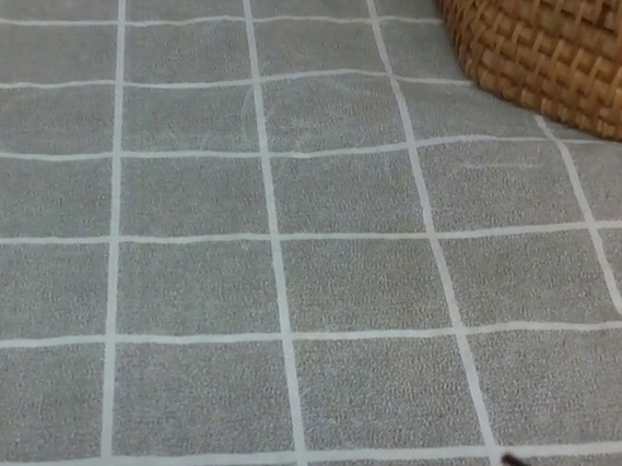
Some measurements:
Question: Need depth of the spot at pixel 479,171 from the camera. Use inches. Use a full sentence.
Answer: From where the picture was taken, the spot at pixel 479,171 is about 12.7 inches away.

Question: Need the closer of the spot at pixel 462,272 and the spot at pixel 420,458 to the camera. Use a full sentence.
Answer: In this photo, of the spot at pixel 462,272 and the spot at pixel 420,458, the one closer to the camera is the spot at pixel 420,458.

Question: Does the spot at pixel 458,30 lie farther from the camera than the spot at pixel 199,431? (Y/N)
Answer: Y

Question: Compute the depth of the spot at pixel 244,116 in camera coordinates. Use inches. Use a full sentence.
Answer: The estimated depth of the spot at pixel 244,116 from the camera is 13.1 inches.

